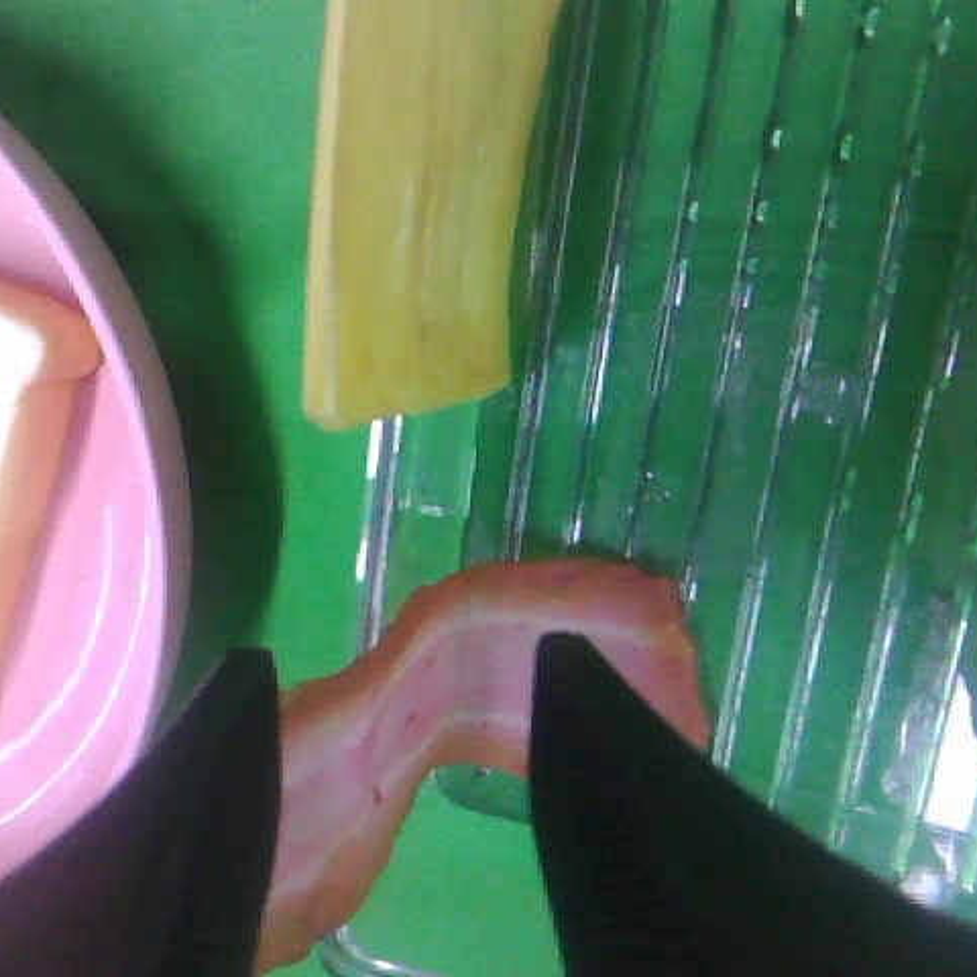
Find the left/right offset of the bacon strip near (440,693) relative to the tips of the gripper. Answer in metres.

right 0.010 m

How far forward along the approach axis does the bacon strip near (440,693) sit relative to the gripper's fingertips? Answer in metres.

0.055 m

